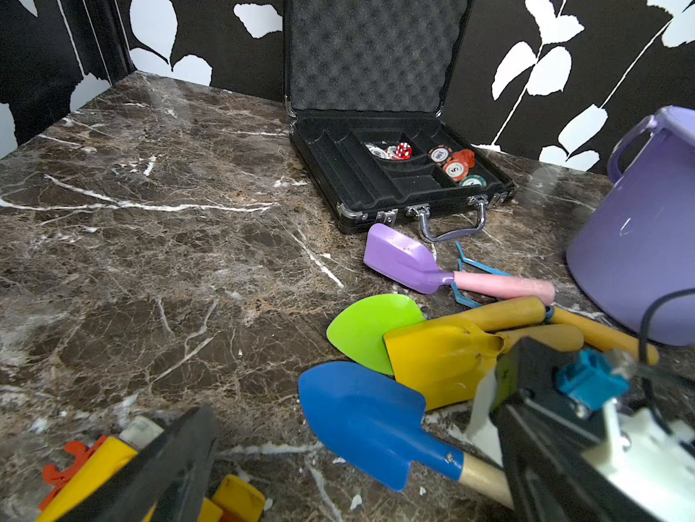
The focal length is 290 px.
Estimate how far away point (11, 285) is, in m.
0.220
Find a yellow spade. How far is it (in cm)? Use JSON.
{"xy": [441, 352], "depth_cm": 23.7}
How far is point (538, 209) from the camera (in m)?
0.482
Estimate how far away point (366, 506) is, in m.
0.180
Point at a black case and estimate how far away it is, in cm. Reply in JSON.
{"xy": [369, 53], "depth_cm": 43.4}
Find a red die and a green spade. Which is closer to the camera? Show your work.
Red die: at (404, 149), depth ≈ 45.2 cm
Green spade: at (378, 314), depth ≈ 26.3 cm
Compare the depths: 26.3 < 45.2
Answer: green spade
